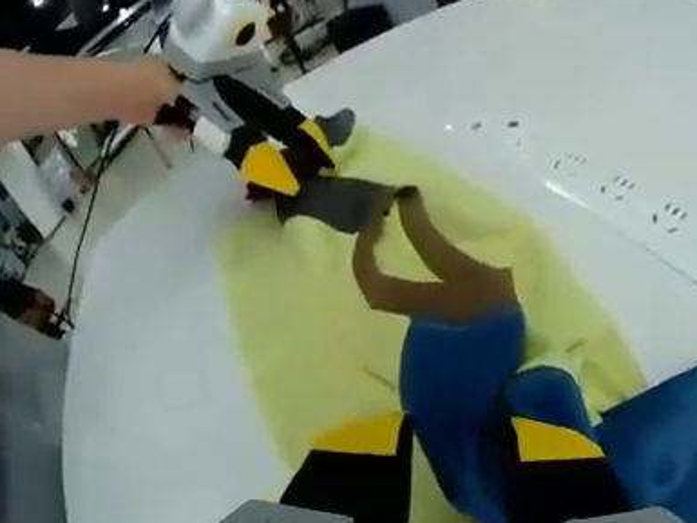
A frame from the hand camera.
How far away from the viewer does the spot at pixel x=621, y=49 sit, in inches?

11.8 in, roughly.

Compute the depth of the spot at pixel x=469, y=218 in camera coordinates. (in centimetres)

Around 22.8 cm.

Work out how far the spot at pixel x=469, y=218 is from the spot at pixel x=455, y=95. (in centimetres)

Estimated: 20.0 cm.

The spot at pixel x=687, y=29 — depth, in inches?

It's roughly 10.9 in from the lens.

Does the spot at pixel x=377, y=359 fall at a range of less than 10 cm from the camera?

no

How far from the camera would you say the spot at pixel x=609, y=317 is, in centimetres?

Estimated at 15.3 cm.

